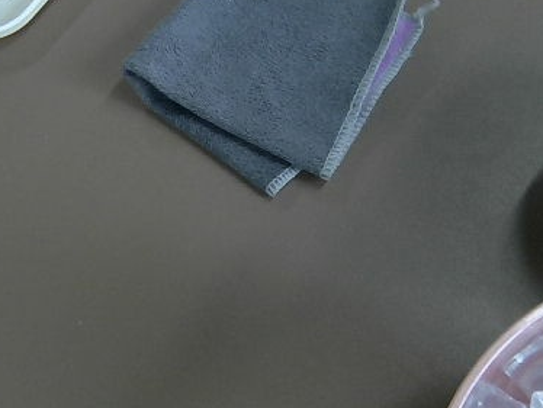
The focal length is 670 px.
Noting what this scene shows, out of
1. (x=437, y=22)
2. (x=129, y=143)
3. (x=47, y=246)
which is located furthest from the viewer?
(x=437, y=22)

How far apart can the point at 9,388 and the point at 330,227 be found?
18.1 centimetres

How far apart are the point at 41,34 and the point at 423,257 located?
254 mm

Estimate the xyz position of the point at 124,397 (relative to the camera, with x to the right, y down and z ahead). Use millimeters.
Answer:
(-71, 94, 317)

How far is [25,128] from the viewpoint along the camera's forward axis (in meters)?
0.372

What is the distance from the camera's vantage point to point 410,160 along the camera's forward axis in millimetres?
364

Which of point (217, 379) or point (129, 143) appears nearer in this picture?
point (217, 379)

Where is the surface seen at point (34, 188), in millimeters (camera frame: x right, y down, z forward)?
(-130, -9, 359)

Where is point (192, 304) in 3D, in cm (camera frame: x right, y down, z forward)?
(-4.0, 5.1, 33.5)

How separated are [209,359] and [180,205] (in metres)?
0.083

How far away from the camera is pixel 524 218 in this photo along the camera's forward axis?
0.352 metres

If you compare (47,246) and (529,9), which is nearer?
(47,246)

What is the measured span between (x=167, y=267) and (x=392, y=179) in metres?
0.127

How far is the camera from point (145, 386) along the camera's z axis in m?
0.319

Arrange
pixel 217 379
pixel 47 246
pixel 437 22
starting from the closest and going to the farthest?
pixel 217 379 < pixel 47 246 < pixel 437 22

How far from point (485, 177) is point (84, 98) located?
0.223 m

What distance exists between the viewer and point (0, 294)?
1.104 feet

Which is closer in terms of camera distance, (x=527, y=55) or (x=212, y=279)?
(x=212, y=279)

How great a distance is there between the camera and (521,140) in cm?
36.8

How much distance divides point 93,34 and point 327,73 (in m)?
0.140

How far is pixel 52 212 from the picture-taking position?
1.160 feet

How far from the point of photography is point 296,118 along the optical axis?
0.364 m

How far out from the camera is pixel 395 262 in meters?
0.343
